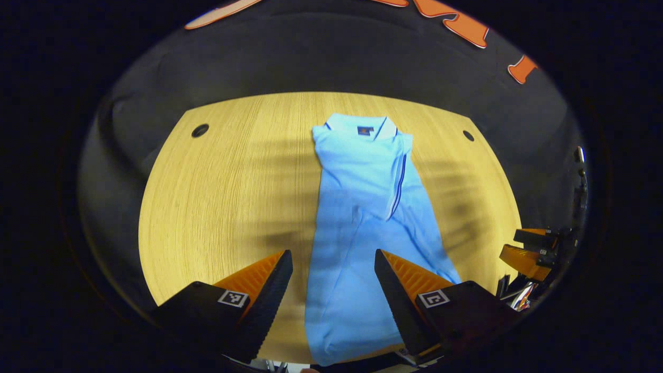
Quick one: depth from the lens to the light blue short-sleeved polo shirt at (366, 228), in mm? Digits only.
266
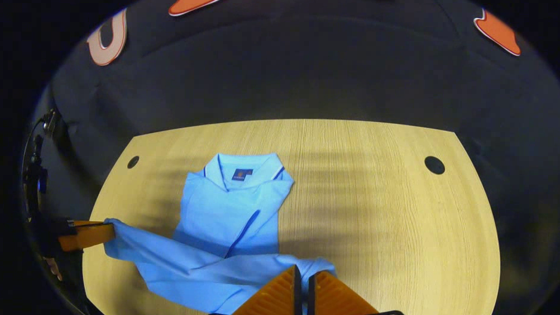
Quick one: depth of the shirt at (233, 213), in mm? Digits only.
327
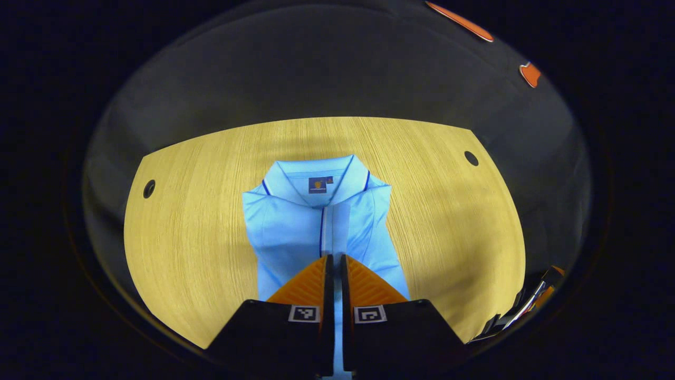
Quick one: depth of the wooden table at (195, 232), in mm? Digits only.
206
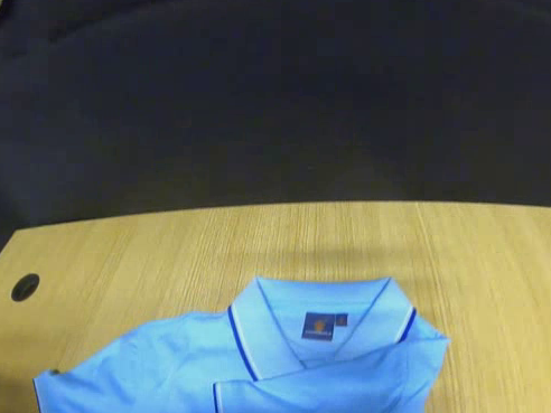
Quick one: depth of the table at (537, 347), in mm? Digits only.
254
